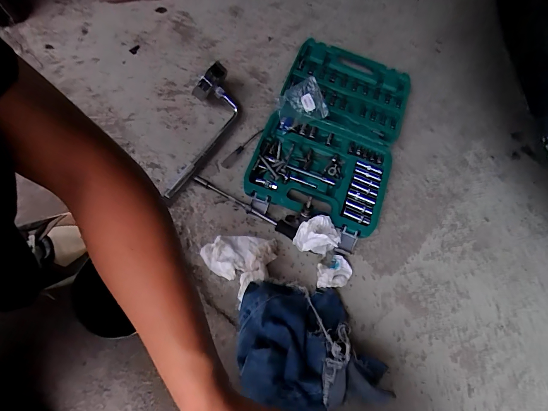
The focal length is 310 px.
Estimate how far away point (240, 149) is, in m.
0.580
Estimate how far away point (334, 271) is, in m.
0.496
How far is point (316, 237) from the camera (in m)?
0.475
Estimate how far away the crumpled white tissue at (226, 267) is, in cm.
51.1
